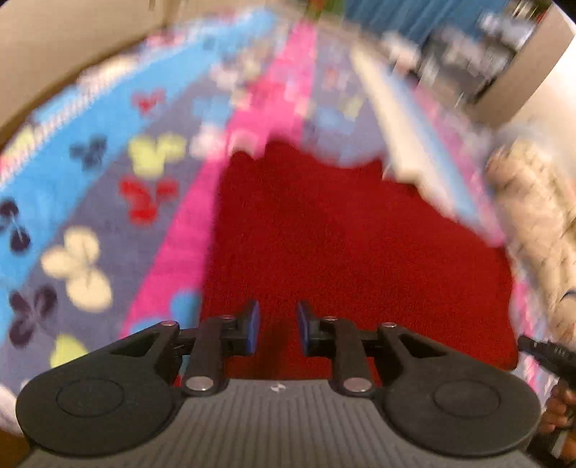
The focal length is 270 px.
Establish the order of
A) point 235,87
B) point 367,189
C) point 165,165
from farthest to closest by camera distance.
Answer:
point 235,87, point 367,189, point 165,165

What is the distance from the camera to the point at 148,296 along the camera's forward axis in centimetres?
19.6

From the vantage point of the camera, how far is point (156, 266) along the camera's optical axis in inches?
8.35

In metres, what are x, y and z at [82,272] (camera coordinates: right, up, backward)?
(-0.165, -0.027, -0.179)

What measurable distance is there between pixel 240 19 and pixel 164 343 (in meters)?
1.146

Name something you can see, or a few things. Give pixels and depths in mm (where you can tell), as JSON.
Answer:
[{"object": "patterned blanket", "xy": [108, 223], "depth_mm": 211}, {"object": "red cloth", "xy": [342, 252]}]

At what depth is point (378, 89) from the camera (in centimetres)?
82.2

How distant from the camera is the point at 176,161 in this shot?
0.928 ft

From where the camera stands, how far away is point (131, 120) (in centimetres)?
29.1

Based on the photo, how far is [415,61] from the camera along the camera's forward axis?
156.5cm

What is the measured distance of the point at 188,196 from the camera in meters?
0.265

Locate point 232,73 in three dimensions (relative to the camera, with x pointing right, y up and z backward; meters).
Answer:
(-0.098, 0.344, -0.468)

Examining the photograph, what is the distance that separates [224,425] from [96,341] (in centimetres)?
17.6

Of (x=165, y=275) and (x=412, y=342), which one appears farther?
(x=165, y=275)

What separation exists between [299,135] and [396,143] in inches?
11.96

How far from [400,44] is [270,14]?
1.225 meters

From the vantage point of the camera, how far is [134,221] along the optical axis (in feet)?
0.737

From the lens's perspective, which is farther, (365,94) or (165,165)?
(365,94)
